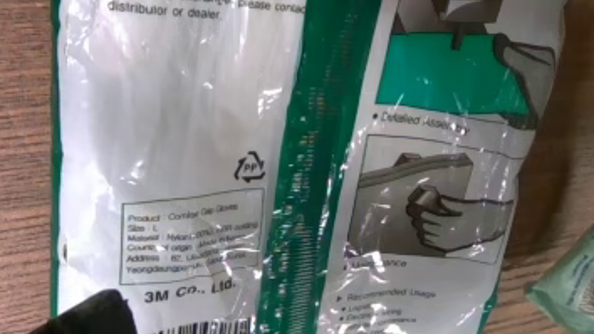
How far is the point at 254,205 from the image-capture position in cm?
14.2

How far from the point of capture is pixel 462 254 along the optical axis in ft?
0.546

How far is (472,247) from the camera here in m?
0.165

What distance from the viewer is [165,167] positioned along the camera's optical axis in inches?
5.08

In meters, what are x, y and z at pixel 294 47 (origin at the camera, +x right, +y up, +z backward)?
(0.000, 0.028, -0.129)

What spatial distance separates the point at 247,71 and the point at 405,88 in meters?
0.042

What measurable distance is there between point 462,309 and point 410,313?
19 millimetres

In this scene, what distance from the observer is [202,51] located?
0.122m

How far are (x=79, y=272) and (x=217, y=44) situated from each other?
0.060 metres

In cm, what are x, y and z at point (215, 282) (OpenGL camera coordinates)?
(-2.0, -2.9, -14.6)

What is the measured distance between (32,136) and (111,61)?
0.035 metres

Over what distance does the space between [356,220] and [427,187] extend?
0.88 inches

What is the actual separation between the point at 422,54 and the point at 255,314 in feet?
0.274

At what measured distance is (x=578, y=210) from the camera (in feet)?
0.622

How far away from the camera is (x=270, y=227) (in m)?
0.147

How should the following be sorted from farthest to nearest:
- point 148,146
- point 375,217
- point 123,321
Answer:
1. point 375,217
2. point 148,146
3. point 123,321

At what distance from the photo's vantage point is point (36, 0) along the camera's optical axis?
0.125 metres

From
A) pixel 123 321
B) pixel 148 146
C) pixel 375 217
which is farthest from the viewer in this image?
pixel 375 217

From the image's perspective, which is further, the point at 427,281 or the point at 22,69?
the point at 427,281

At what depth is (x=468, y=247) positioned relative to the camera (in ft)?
0.542

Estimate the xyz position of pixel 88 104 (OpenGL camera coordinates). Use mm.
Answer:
(-42, 13, -119)

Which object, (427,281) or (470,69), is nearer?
(470,69)
